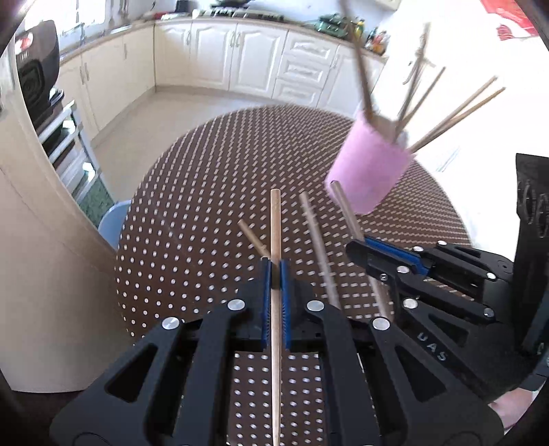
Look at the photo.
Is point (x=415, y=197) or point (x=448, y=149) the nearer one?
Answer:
point (x=415, y=197)
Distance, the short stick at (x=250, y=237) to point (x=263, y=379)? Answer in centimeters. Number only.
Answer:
13.5
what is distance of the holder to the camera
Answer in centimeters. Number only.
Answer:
19.7
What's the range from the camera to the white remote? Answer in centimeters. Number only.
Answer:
not in frame
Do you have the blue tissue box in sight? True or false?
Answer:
false
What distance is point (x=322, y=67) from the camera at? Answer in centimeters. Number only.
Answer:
136.3
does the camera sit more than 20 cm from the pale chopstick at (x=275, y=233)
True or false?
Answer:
false
